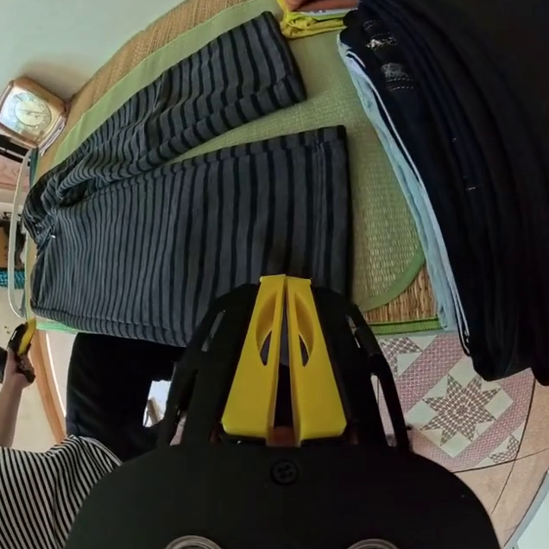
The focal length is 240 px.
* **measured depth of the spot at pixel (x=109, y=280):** 395 mm
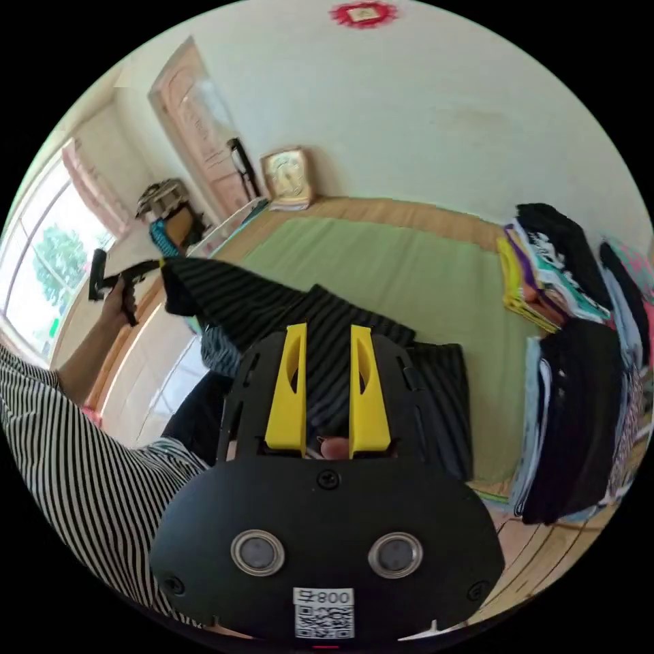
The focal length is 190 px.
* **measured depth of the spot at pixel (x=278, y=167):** 792 mm
